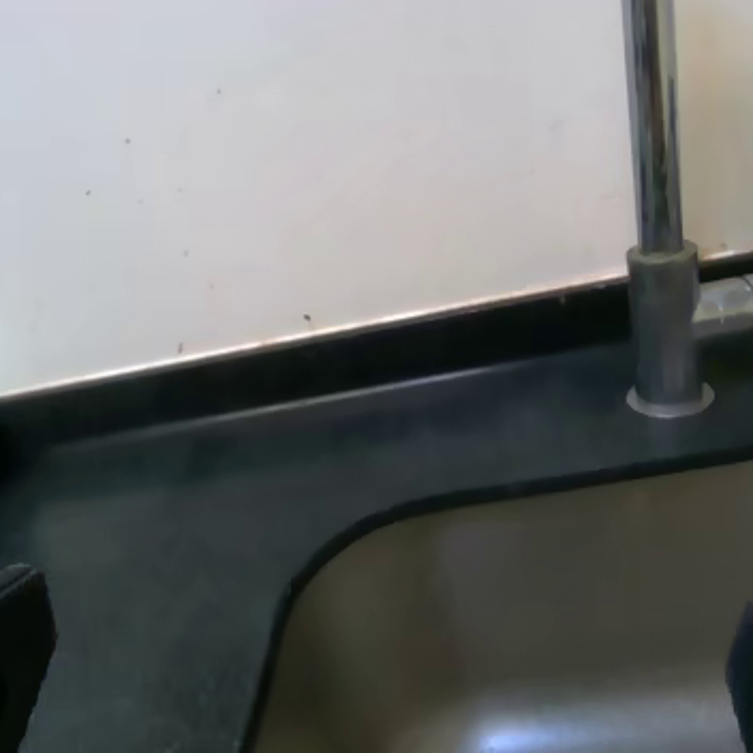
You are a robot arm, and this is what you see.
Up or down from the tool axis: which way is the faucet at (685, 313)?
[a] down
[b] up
[a]

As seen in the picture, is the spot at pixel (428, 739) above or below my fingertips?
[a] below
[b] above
[a]

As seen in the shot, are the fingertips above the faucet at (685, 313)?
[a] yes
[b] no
[b]

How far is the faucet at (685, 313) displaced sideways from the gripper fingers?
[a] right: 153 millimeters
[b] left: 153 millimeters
[a]

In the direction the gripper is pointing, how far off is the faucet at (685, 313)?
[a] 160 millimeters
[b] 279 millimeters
[b]

